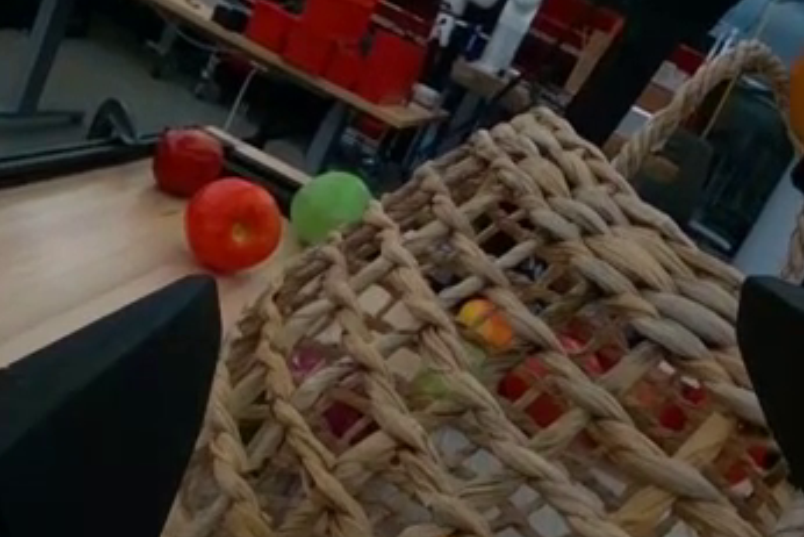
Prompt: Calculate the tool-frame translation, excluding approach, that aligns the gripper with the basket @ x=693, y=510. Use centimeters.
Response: 4.1 right; 5.2 down

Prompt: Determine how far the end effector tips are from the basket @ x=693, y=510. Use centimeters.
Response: 6.8

